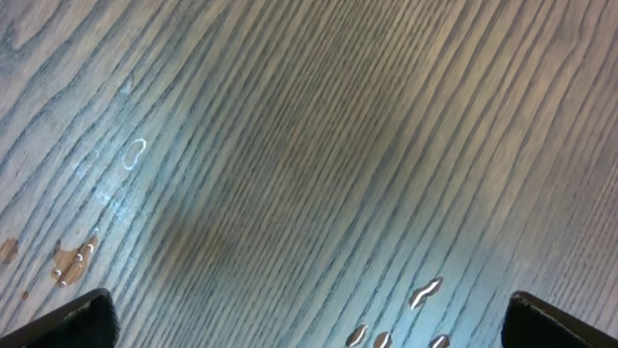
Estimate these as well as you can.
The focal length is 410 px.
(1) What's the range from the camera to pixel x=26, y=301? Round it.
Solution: Looks like 17 cm.
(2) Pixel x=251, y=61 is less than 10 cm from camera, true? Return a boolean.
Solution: False
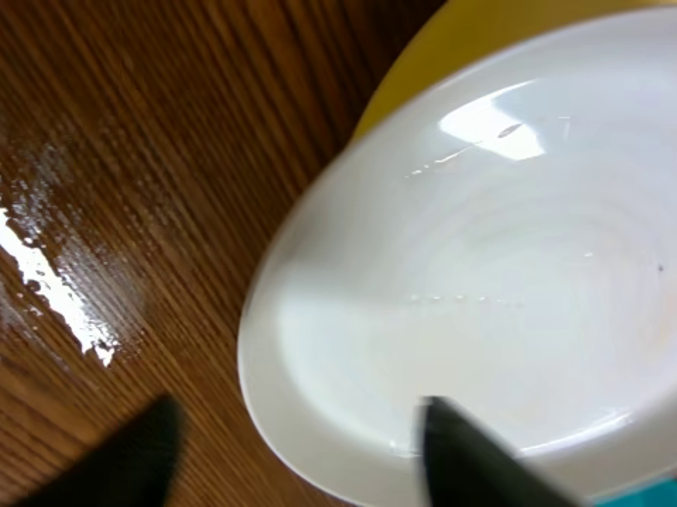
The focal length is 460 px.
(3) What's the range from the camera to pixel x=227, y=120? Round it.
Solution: Looks like 14 cm.
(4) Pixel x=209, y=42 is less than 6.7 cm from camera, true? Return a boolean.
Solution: False
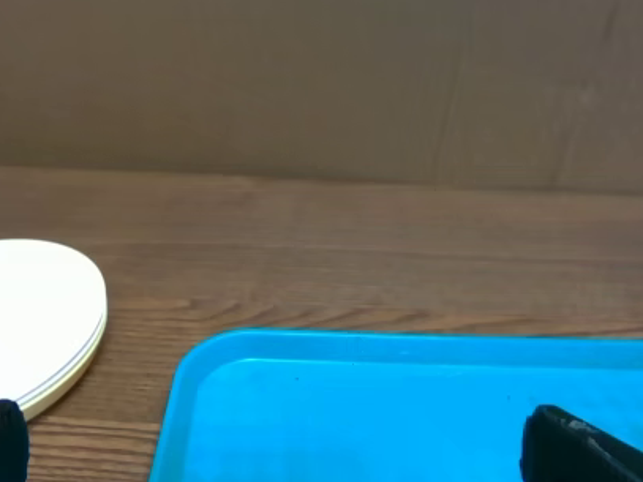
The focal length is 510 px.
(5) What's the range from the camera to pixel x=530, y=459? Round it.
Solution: Looks like 10 cm.
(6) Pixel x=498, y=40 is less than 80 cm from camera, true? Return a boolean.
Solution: True
